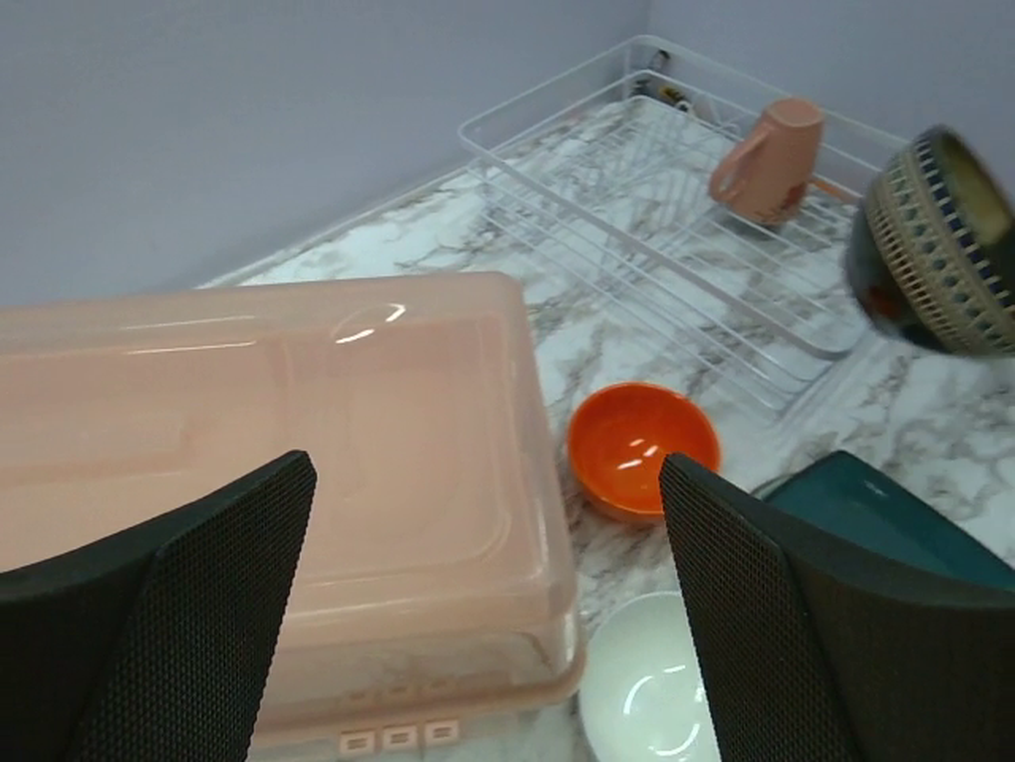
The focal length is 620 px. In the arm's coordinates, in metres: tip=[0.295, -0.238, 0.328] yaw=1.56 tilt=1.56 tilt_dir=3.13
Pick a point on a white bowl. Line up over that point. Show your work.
White bowl: pixel (643, 705)
Spot straight below the gripper: (493, 618)
Gap right in the picture ~ 0.092 m
Gap up in the picture ~ 0.013 m (as if seen from straight overhead; perspective puts the point's pixel below the landing spot)
Picture right, in the arm's axes = (cos(yaw), sin(yaw)) = (cos(1.56), sin(1.56)) = (0.011, 1.000)
Picture up, in the arm's axes = (-sin(yaw), cos(yaw)) = (-1.000, 0.011)
Move = gap right * picture right + gap up * picture up = 0.092 * (0.011, 1.000) + 0.013 * (-1.000, 0.011) = (-0.012, 0.092) m
Goal = tip + move = (0.295, -0.238) + (-0.012, 0.092) = (0.283, -0.146) m
Length of the move = sqrt((-0.012)**2 + 0.092**2) = 0.093 m
Lined up to begin with (within 0.02 m)? 0.093 >= 0.02, so no
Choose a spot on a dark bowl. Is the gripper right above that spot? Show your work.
Dark bowl: pixel (922, 305)
Spot straight below the gripper: (493, 618)
Gap right in the picture ~ 0.204 m
Gap up in the picture ~ 0.136 m
Picture right, in the arm's axes = (cos(yaw), sin(yaw)) = (cos(1.56), sin(1.56)) = (0.011, 1.000)
Picture up, in the arm's axes = (-sin(yaw), cos(yaw)) = (-1.000, 0.011)
Move = gap right * picture right + gap up * picture up = 0.204 * (0.011, 1.000) + 0.136 * (-1.000, 0.011) = (-0.134, 0.205) m
Goal = tip + move = (0.295, -0.238) + (-0.134, 0.205) = (0.161, -0.033) m
Length of the move = sqrt((-0.134)**2 + 0.205**2) = 0.245 m
Lined up (within 0.02 m)? 0.245 >= 0.02, so no
